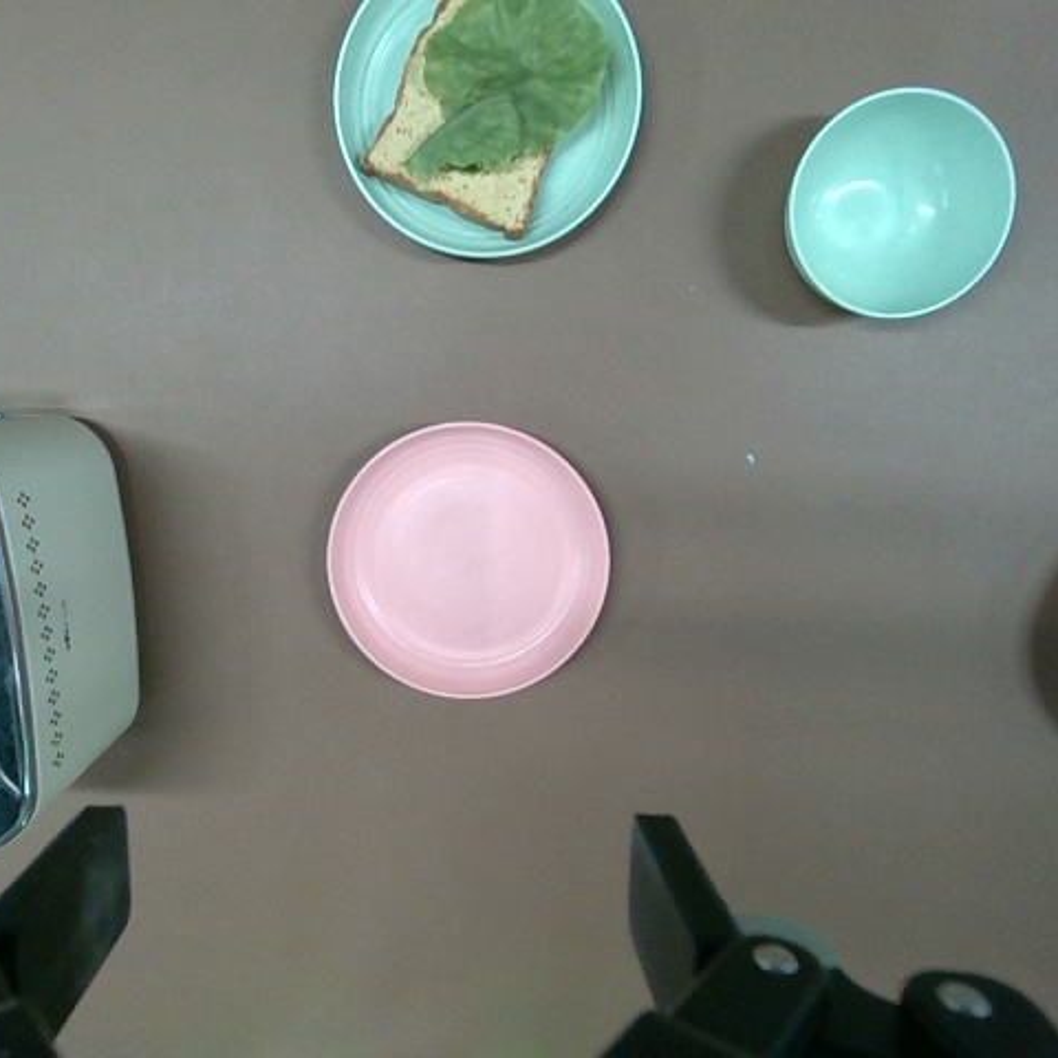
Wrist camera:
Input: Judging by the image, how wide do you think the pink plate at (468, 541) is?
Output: It's about 7.9 inches across.
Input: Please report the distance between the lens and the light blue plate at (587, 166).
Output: The light blue plate at (587, 166) sits about 22.2 inches away.
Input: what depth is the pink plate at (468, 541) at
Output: Depth: 24.5 inches.
